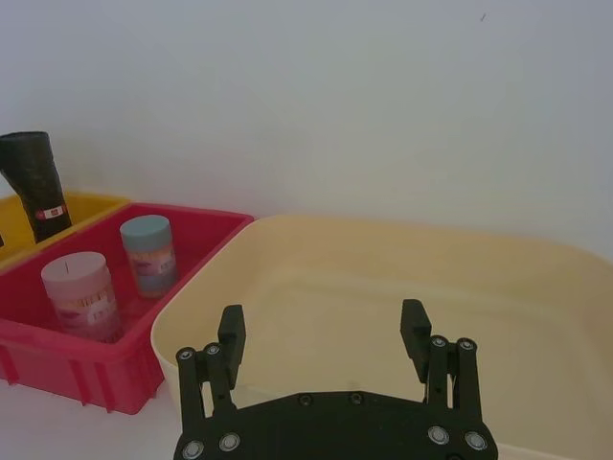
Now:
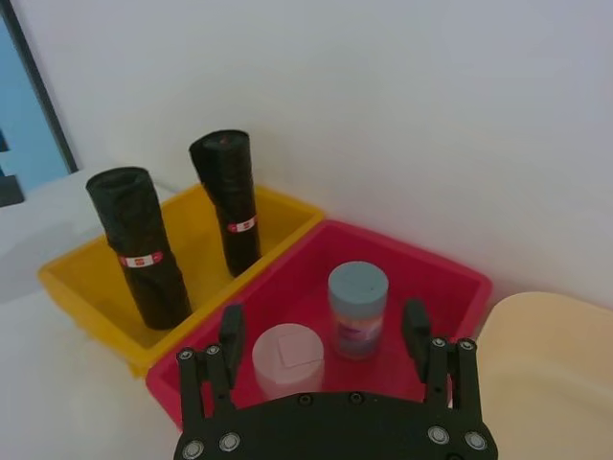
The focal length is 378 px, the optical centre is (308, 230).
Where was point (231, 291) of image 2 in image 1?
[33, 250]
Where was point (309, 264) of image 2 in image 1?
[118, 238]
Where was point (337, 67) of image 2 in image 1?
[117, 77]
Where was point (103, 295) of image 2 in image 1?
out of view
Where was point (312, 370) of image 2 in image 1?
[94, 270]
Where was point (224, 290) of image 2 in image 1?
[26, 251]
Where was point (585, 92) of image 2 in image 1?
[263, 73]
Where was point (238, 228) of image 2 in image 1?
[46, 215]
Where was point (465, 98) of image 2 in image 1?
[203, 87]
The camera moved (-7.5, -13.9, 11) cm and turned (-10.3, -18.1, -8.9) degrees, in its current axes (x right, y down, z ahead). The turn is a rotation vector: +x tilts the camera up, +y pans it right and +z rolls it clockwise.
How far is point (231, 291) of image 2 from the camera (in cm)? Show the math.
Match in image 1: (33, 250)
Lens distortion: small
With the camera's turn undone = (33, 250) rotated by (10.3, 18.1, 8.9) degrees = (188, 155)
Parallax in y = 155 - 291 = -136 px
Pixels from centre = 155 - 230 = -75 px
Depth = (focal length * move down - pixels from centre * move ahead) / parallax = (378 * (-13.9) - (-75) * 11) / (-136) = (-5254.2 - (-825)) / (-136) = -4429.2 / (-136) = 32.6 cm
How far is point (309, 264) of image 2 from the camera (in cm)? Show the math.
Match in image 1: (118, 238)
Lens distortion: small
With the camera's turn undone = (118, 238) rotated by (10.3, 18.1, 8.9) degrees = (255, 153)
Parallax in y = 153 - 264 = -111 px
Pixels from centre = 153 - 230 = -77 px
Depth = (focal length * move down - pixels from centre * move ahead) / parallax = (378 * (-13.9) - (-77) * 11) / (-111) = (-5254.2 - (-847)) / (-111) = -4407.2 / (-111) = 39.7 cm
